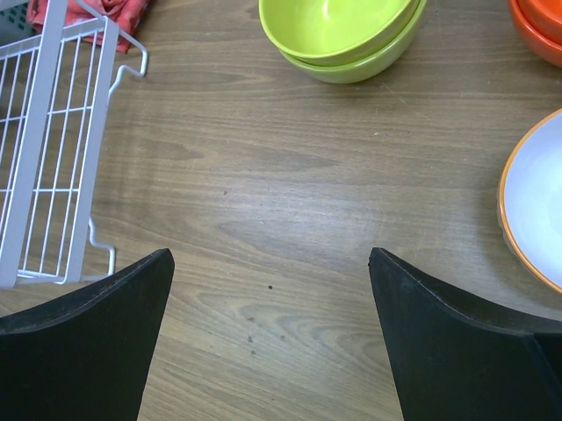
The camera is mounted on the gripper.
Would you say point <318, 114> sits under 70 centimeters away from the camera?
a: Yes
b: No
a

Could you estimate how much farther point <155, 367> is from the camera than point <342, 303>?
a: 8.4 centimeters
b: 5.7 centimeters
b

Tell which is farther away: point <71, 160> or point <221, 331>.
a: point <71, 160>
b: point <221, 331>
a

depth from camera for point <407, 216>
a: 14.3 centimeters
b: 44.6 centimeters
c: 25.2 centimeters
c

What's the depth to point <241, 272>?
a: 97.2 centimeters
b: 29.8 centimeters
c: 53.8 centimeters
b

I'd like to know the distance between point <241, 272> and point <155, 367>.
a: 12.5 centimeters
b: 6.8 centimeters
c: 23.3 centimeters
a

